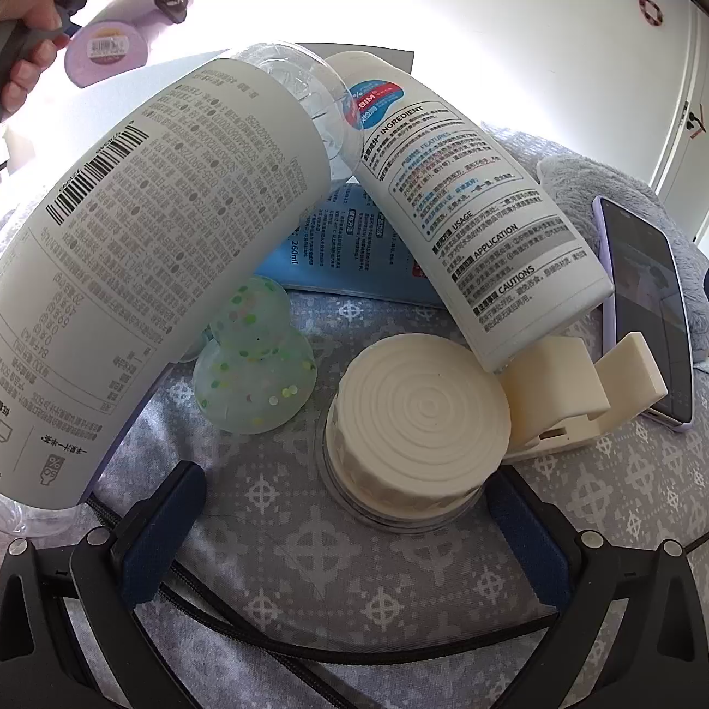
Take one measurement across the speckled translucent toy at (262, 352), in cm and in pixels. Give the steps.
Actual span ≈ 4.2 cm
Edge pixels: (193, 385), (303, 334)
Apparent span = sqrt((303 - 193)^2 + (385 - 334)^2) = 121 px
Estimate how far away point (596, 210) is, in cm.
14.9
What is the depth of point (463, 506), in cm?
9.3
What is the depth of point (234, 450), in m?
0.102
